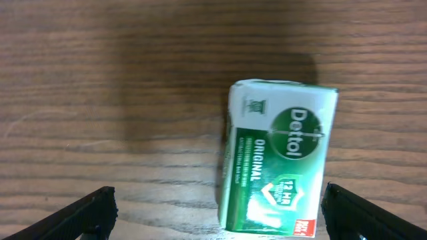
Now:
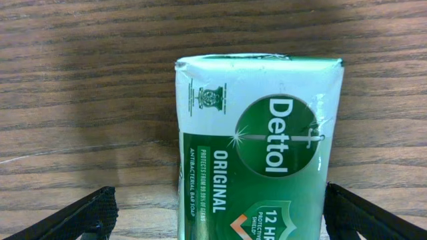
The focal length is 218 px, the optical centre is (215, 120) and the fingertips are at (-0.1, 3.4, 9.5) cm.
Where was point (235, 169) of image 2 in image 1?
[268, 152]
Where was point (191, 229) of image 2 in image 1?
[234, 192]
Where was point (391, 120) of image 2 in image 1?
[368, 130]
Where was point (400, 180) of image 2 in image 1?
[374, 174]
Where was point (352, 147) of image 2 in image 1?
[342, 147]
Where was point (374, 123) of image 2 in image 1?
[357, 132]
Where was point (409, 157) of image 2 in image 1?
[380, 157]
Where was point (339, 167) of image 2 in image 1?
[333, 161]
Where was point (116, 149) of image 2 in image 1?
[176, 139]
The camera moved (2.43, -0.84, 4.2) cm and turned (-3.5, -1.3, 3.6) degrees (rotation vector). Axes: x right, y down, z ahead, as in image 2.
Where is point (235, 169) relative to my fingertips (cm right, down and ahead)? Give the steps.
In image 1: (268, 152)
Lens distortion: small
Without the rotation = (268, 152) rotated by (3.5, 1.3, -3.6) degrees = (274, 135)
Disparity in x = 274 - 235 = 39 px
Pixels from centre = 274 - 215 = 59 px
Depth = (focal length * move right - pixels from centre * move ahead) / disparity = (218 * 2.43 - 59 * 4.2) / 39 = (529.74 - 247.8) / 39 = 281.94 / 39 = 7.2 cm
Right of the camera = (x - centre x) * depth / focal length = (235 - 215) * 7.2 / 218 = 0.7 cm
Down from the camera = (y - centre y) * depth / focal length = (169 - 120) * 7.2 / 218 = 1.6 cm
From the fingertips = (right, down, depth) - fingertips = (0.7, 1.6, 7.2) - (-0.1, 3.4, 9.5) = (0.8, -1.8, -2.3) cm
Between the fingers? no
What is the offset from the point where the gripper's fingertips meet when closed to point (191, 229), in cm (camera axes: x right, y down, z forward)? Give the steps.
In image 1: (234, 192)
Lens distortion: small
Without the rotation = (234, 192) rotated by (3.5, 1.3, -3.6) degrees = (243, 176)
Disparity in y = 176 - 229 = -53 px
Pixels from centre = 176 - 120 = 56 px
Depth = (focal length * move down - pixels from centre * move ahead) / disparity = (218 * (-0.84) - 56 * 4.2) / (-53) = (-183.12 - 235.2) / (-53) = -418.32 / (-53) = 7.9 cm
Right of the camera = (x - centre x) * depth / focal length = (191 - 215) * 7.9 / 218 = -0.9 cm
Down from the camera = (y - centre y) * depth / focal length = (229 - 120) * 7.9 / 218 = 4.0 cm
From the fingertips = (right, down, depth) - fingertips = (-0.9, 4.0, 7.9) - (-0.1, 3.4, 9.5) = (-0.8, 0.6, -1.6) cm
Between the fingers? yes
